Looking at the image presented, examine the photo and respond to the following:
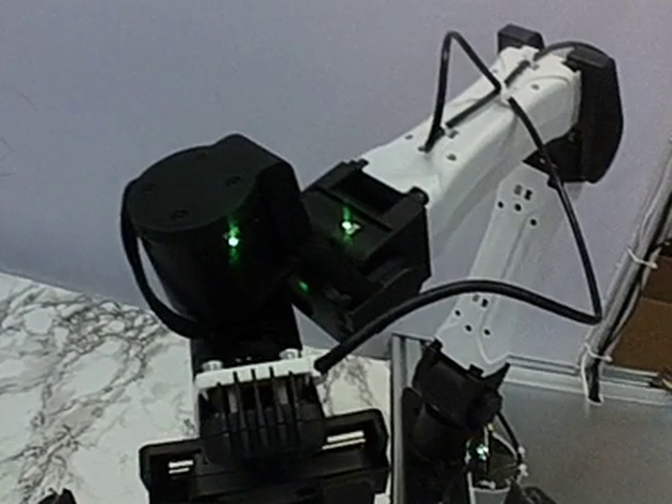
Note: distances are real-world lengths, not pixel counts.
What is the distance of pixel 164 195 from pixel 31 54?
59.5 centimetres

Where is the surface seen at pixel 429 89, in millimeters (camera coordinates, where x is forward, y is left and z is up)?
(681, -110, 187)

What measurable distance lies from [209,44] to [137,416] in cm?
42.8

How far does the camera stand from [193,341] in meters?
0.286

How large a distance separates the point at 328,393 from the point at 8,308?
0.417 m

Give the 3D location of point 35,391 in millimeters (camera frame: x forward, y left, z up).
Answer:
(586, 319, -154)

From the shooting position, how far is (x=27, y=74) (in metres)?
0.700

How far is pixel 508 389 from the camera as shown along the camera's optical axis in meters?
0.775

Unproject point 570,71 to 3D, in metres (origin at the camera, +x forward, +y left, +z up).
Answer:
(0.396, -0.167, 0.125)

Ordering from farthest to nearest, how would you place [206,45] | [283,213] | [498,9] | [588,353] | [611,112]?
1. [588,353]
2. [206,45]
3. [498,9]
4. [611,112]
5. [283,213]

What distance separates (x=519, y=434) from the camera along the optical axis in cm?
69.8

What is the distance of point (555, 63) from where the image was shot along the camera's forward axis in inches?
15.66

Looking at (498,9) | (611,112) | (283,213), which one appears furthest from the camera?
(498,9)

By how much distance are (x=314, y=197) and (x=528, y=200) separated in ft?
0.759

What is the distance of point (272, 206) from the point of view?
0.256 m

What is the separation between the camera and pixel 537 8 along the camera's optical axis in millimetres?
627

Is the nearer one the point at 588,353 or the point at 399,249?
the point at 399,249

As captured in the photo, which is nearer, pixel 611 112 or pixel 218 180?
pixel 218 180

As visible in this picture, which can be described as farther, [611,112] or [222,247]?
[611,112]

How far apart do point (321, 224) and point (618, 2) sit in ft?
1.735

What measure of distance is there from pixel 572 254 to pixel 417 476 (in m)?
0.356

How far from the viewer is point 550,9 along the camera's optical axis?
0.627 meters

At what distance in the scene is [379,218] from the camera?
314 mm
